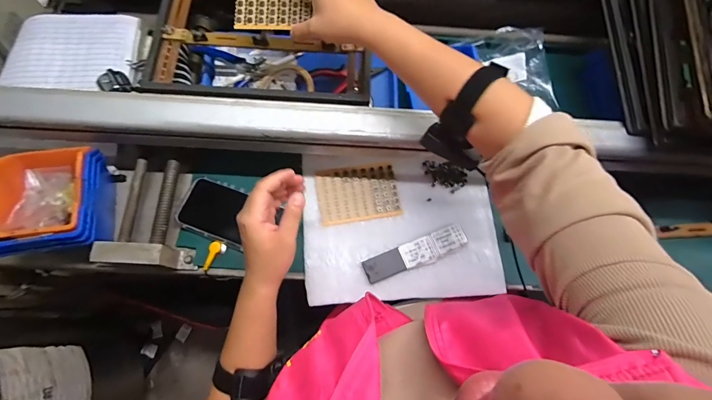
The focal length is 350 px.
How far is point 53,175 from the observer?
0.495m

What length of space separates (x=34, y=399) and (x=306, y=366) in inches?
25.43

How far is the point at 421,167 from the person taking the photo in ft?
1.768

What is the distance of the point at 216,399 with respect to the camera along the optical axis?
1.222 ft

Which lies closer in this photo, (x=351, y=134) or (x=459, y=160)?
(x=459, y=160)

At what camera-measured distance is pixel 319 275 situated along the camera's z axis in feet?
1.613

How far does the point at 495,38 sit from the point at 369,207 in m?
0.363

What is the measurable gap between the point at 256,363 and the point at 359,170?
0.980ft

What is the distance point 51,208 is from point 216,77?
29.1 cm

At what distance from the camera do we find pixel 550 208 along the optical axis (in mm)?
278

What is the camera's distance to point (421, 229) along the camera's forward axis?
0.521 metres

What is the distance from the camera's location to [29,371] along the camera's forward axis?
635 millimetres

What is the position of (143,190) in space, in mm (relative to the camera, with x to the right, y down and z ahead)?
(-322, -15, 524)

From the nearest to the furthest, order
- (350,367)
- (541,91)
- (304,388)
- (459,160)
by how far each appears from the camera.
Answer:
(350,367) < (304,388) < (459,160) < (541,91)

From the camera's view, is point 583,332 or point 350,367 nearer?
point 583,332

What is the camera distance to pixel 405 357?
0.338m

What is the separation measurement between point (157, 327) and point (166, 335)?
0.136 feet

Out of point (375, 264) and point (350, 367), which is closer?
point (350, 367)

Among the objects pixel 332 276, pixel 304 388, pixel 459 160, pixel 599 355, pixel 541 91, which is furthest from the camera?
pixel 541 91

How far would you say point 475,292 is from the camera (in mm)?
491

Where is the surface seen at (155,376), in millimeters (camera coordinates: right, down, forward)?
(-619, 544, 1066)

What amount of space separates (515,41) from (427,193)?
1.050 ft

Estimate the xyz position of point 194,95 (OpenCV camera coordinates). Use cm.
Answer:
(-21.0, -13.7, 45.2)
